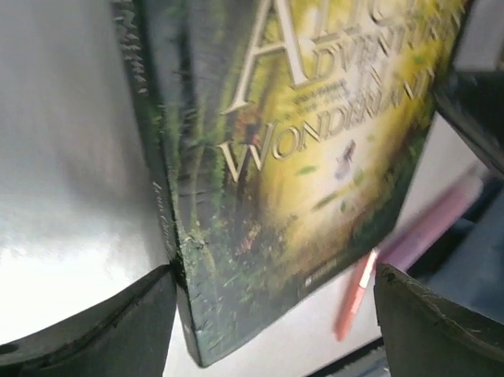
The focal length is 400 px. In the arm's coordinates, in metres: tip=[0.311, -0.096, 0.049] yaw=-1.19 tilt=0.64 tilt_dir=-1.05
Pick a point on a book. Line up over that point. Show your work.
Book: pixel (280, 85)
Where the gripper would land: (254, 246)
Offset right in the picture ≈ 0.015 m
Offset up in the picture ≈ 0.062 m
Picture right, in the arm's axes = (cos(yaw), sin(yaw)) = (cos(-1.19), sin(-1.19)) = (0.372, -0.928)
Picture up, in the arm's axes = (-sin(yaw), cos(yaw)) = (0.928, 0.372)
Move = offset right * picture right + offset up * picture up = 0.015 * (0.372, -0.928) + 0.062 * (0.928, 0.372) = (0.063, 0.009) m
Goal = tip + move = (0.311, -0.096) + (0.063, 0.009) = (0.374, -0.087) m
Length of the move = sqrt(0.063^2 + 0.009^2) = 0.064 m
Lined up before the move (within 0.02 m)? 0.064 >= 0.02, so no
